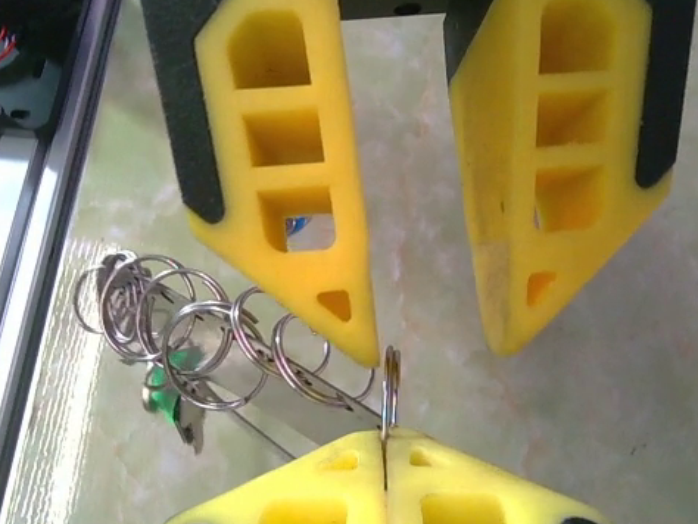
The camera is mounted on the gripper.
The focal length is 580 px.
depth order the point at column 455, row 61 vs the point at column 196, row 486 - farther	point at column 196, row 486
measured distance the point at column 196, row 486 to the point at column 676, row 2 (centimeters)	29.5
range offset the point at column 401, row 233 behind the point at column 676, row 2 (centimeters)	28.1
deeper object, the point at column 267, row 231 vs the point at column 469, row 429	point at column 469, row 429
estimated depth of the point at column 385, row 69 (centimeters)	40.0
the point at column 401, row 233 / the point at column 455, row 61 distance (centimeters)	23.8
